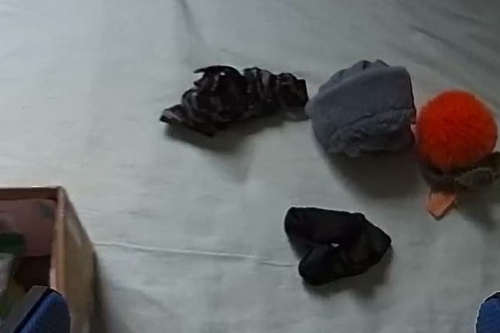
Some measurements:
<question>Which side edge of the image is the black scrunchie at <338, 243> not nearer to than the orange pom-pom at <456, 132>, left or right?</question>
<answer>right</answer>
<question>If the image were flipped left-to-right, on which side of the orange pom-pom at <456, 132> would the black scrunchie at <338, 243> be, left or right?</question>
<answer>right</answer>
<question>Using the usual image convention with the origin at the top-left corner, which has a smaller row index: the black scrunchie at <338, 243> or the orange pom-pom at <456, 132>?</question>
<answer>the orange pom-pom</answer>
